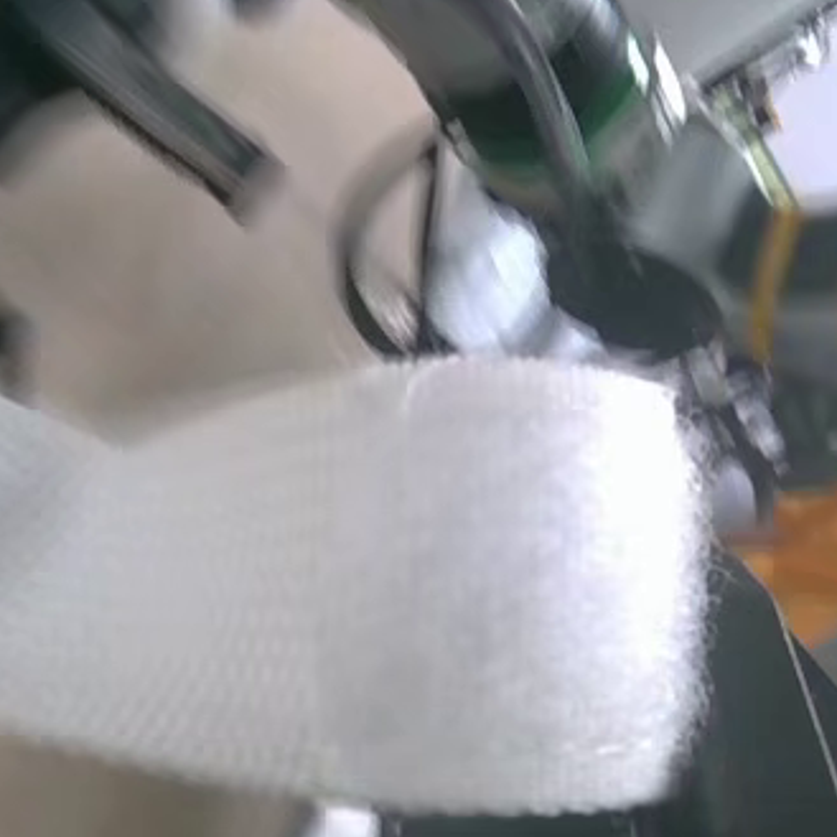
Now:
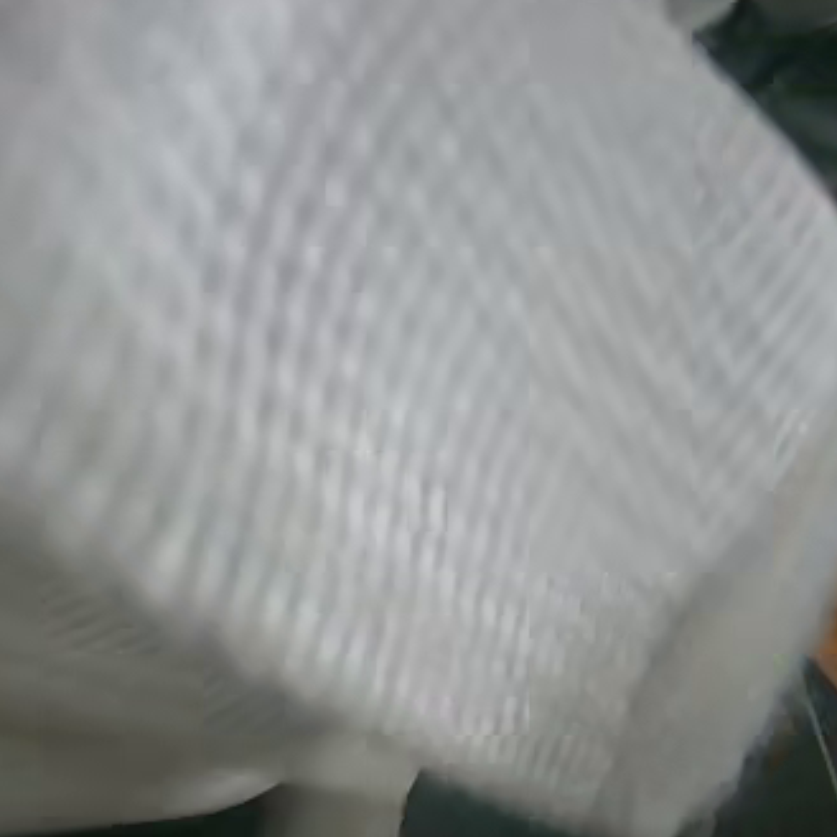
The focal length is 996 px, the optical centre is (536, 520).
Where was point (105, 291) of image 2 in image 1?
out of view
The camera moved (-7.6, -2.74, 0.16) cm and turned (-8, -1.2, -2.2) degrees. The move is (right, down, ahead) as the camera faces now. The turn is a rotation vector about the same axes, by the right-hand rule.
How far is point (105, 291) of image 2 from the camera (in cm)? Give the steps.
In image 1: out of view, so can't triangulate
Depth by eye ≈ 5.9 cm
